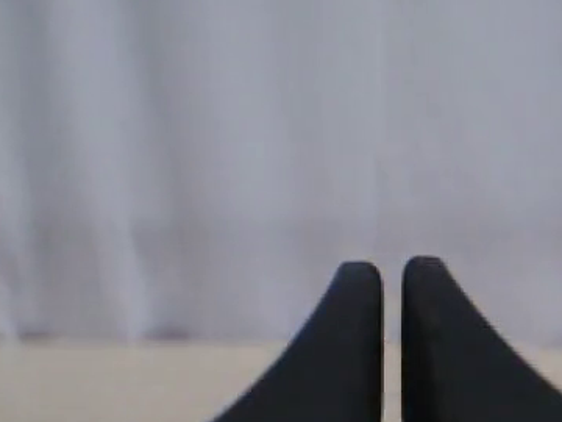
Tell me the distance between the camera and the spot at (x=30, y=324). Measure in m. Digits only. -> 0.857
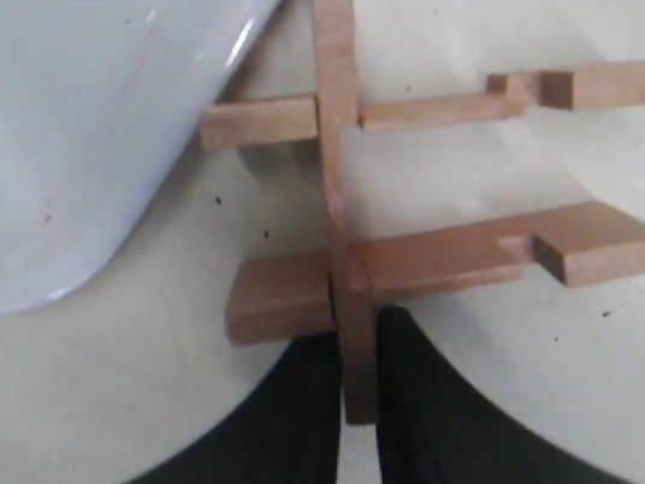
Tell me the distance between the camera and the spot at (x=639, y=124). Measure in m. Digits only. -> 0.116
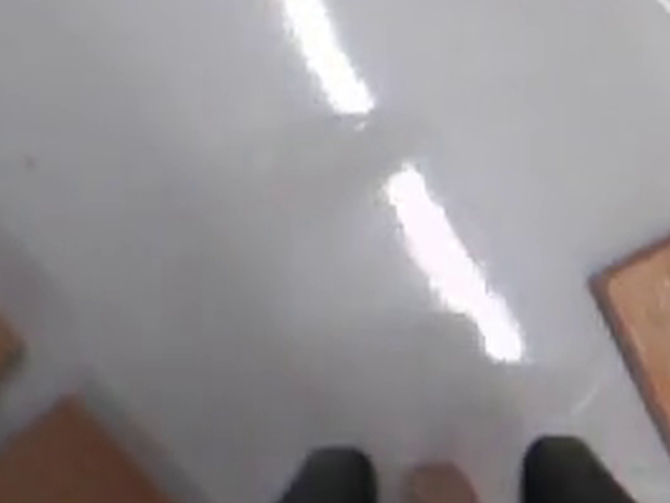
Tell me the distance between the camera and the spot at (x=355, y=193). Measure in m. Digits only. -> 0.146
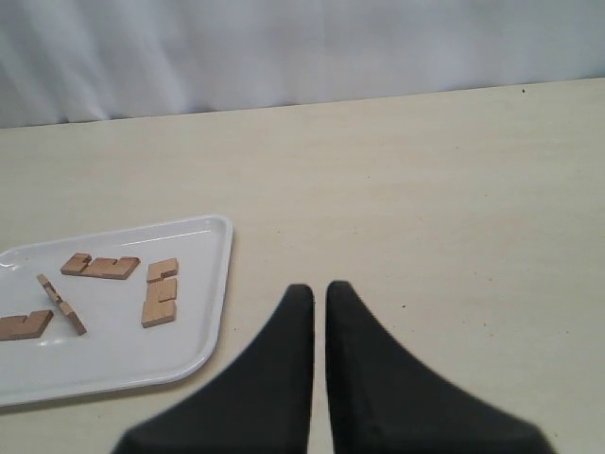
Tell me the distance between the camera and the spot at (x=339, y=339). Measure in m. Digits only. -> 0.088
